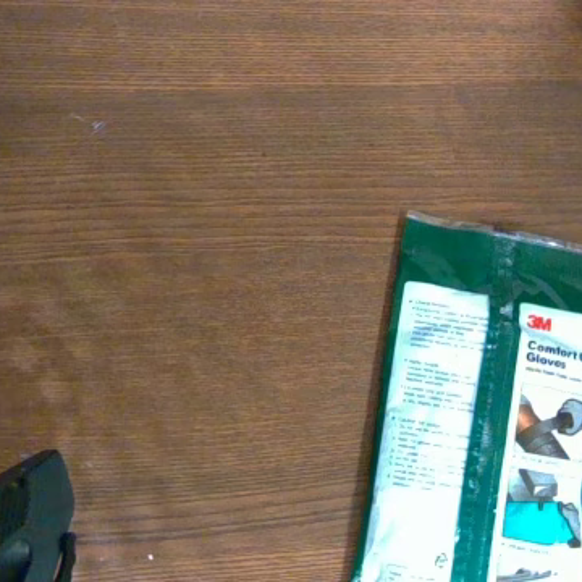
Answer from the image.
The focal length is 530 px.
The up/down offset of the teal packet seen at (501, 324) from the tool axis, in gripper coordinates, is 8.3 centimeters down.
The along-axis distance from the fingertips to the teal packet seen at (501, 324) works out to 20.3 centimeters.
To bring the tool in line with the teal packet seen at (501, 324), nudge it right.
